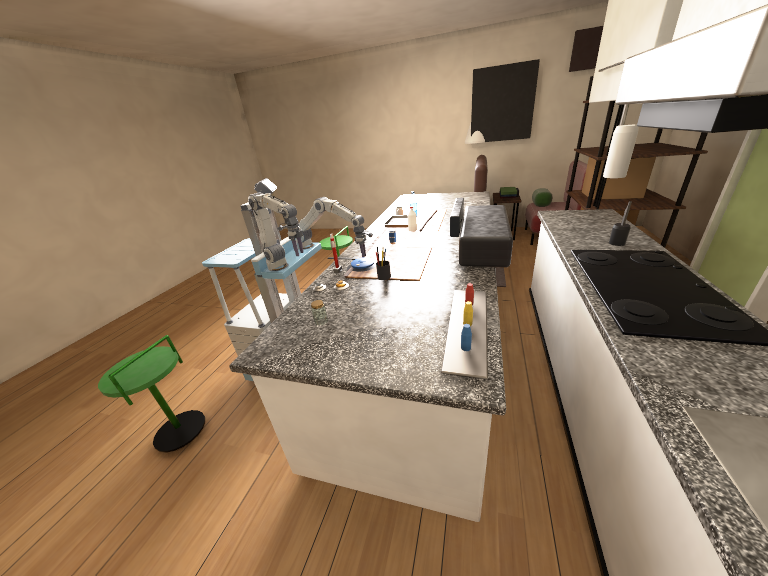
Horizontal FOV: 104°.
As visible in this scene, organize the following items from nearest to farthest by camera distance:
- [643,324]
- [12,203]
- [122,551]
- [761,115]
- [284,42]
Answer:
[761,115], [643,324], [122,551], [12,203], [284,42]

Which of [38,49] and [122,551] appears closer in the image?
[122,551]

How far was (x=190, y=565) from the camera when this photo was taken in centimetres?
152.3

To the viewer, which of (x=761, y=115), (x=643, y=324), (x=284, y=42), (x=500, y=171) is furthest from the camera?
(x=500, y=171)

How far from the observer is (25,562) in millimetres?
1606

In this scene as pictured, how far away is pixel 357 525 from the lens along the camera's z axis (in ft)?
5.262

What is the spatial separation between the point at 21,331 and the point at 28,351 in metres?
0.225

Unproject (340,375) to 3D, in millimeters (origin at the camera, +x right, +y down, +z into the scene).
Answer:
(-182, 366, 1251)

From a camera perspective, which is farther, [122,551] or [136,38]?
[136,38]

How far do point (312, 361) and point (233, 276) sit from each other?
3.993 metres

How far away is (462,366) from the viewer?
1207 mm

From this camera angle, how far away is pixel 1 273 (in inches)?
115.19

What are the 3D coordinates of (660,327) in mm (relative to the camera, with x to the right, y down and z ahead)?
(1239, 177, 1339)

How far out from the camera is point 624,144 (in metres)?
2.096

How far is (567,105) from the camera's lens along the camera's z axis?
4408 mm

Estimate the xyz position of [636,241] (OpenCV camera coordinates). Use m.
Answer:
(1.857, -0.342, 2.198)

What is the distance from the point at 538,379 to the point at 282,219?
605.9cm

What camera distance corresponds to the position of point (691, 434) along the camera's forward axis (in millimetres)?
928

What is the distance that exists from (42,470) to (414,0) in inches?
201.37

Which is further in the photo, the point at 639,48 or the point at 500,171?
the point at 500,171

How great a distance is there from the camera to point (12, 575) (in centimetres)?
156.1

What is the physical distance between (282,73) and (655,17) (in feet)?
17.484

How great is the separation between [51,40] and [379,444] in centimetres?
498.4
